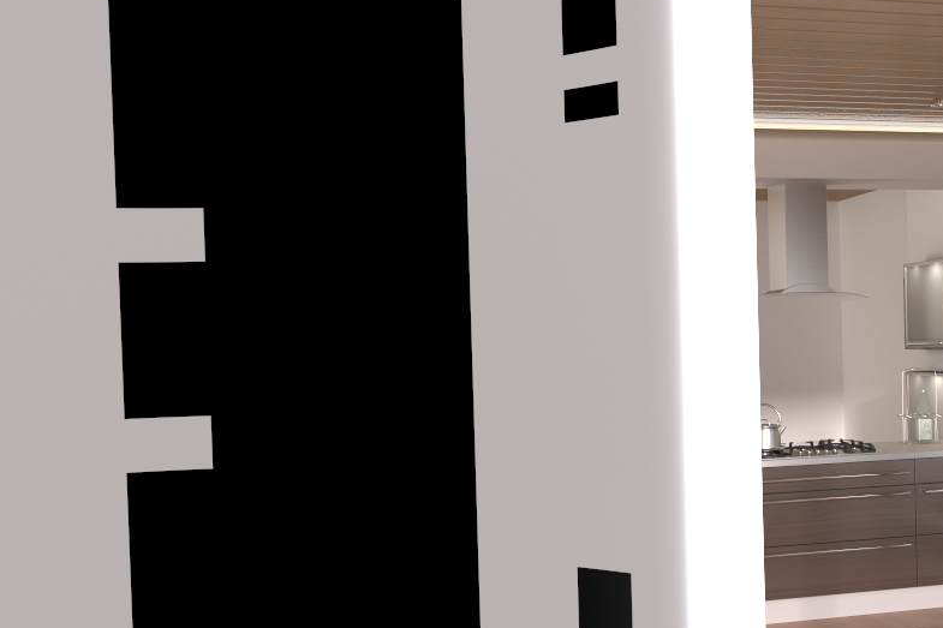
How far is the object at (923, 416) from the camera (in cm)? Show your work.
Opposite edges: (922, 390), (925, 441)
True size ≈ 30.3 cm
Apparent size = √((925 − 922)² + (441 − 390)²) = 51 px
Focal length ≈ 1070 px
Depth = focal length × true size ÷ apparent size = 1070 × 30.3 ÷ 51 = 635.7 cm
